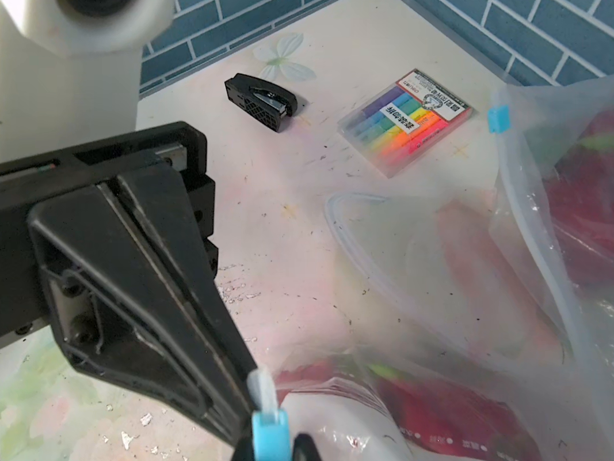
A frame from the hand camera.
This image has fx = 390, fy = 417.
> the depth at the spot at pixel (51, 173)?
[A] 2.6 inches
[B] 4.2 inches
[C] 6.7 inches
[B] 4.2 inches
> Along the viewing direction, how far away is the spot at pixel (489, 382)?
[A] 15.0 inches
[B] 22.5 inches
[A] 15.0 inches
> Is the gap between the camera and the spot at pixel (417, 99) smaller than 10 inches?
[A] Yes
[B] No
[B] No
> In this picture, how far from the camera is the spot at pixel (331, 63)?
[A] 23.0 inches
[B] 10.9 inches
[A] 23.0 inches
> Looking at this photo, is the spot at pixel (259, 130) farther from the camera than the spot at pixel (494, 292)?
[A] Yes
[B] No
[A] Yes
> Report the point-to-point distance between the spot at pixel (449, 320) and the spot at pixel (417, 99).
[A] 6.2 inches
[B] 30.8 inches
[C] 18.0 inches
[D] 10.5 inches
[D] 10.5 inches
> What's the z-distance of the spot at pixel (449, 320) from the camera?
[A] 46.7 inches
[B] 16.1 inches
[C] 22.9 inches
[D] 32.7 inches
[B] 16.1 inches
